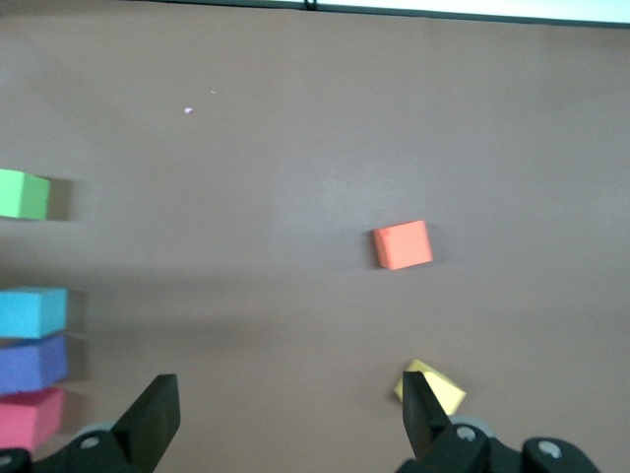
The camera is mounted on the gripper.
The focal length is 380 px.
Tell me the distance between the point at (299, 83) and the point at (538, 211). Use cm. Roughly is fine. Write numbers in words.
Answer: forty-three centimetres
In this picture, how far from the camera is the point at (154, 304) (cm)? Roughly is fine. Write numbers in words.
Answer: fifty-seven centimetres
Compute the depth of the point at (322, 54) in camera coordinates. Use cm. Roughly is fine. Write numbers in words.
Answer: fifty-eight centimetres
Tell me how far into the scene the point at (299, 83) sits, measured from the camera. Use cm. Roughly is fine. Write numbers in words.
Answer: fifty-eight centimetres
